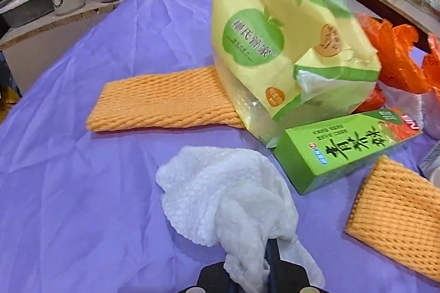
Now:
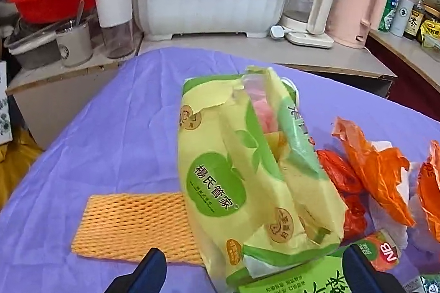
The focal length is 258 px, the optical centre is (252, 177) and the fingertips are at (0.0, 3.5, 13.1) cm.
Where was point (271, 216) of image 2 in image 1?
[317, 39]
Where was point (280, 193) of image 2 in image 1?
[326, 14]
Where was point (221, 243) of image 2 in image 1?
[260, 93]
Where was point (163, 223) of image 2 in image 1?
[192, 92]
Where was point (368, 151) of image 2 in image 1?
[380, 26]
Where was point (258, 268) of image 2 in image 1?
[315, 81]
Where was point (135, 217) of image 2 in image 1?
[159, 91]
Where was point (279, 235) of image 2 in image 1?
[330, 48]
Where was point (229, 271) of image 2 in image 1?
[274, 112]
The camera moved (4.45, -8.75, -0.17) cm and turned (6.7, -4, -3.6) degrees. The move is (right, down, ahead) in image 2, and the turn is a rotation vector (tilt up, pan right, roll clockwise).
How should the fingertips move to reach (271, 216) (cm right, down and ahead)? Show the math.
Match in image 1: (317, 39)
Lens distortion: too large to triangulate
Estimated depth ≈ 14.0 cm
Right of the camera = (x - centre x) × depth / focal length = (271 - 252) × 14.0 / 258 = 1.0 cm
Down from the camera = (y - centre y) × depth / focal length = (216 - 177) × 14.0 / 258 = 2.1 cm
Offset = (right, down, depth) - fingertips = (1.0, 2.1, 14.0) - (0.0, 3.5, 13.1) = (1.0, -1.4, 0.9) cm
Between the fingers? maybe
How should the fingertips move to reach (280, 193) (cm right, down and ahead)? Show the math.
Match in image 1: (326, 14)
Lens distortion: too large to triangulate
Estimated depth ≈ 13.7 cm
Right of the camera = (x - centre x) × depth / focal length = (280 - 252) × 13.7 / 258 = 1.5 cm
Down from the camera = (y - centre y) × depth / focal length = (193 - 177) × 13.7 / 258 = 0.8 cm
Offset = (right, down, depth) - fingertips = (1.5, 0.8, 13.7) - (0.0, 3.5, 13.1) = (1.5, -2.7, 0.6) cm
Between the fingers? no
